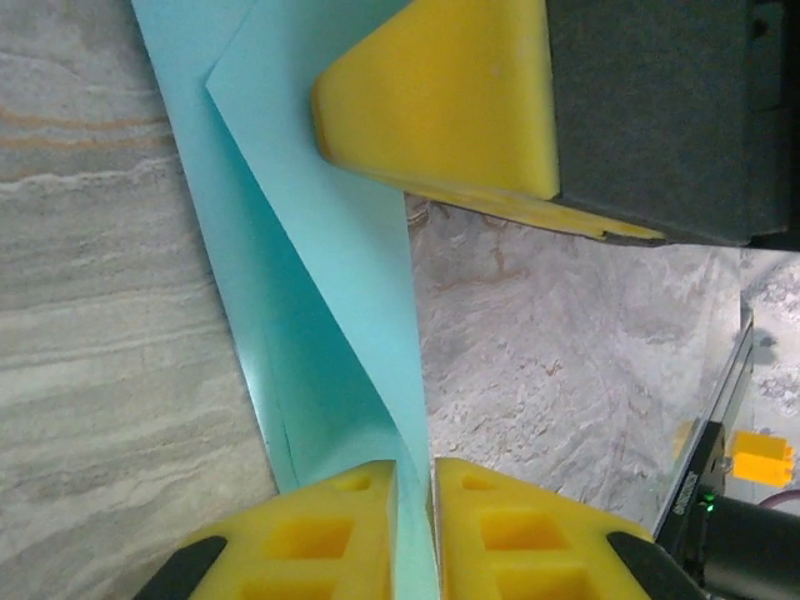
(1) How far do I shift left or right to line up with the paper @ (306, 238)? I need it in mm. Return JSON. Positive means left.
Solution: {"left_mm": 19}
(2) Relative to the claw's center line in the wrist camera, how far up or down is the paper? I need it in mm. Return JSON. Count down as positive.
Solution: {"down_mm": -44}
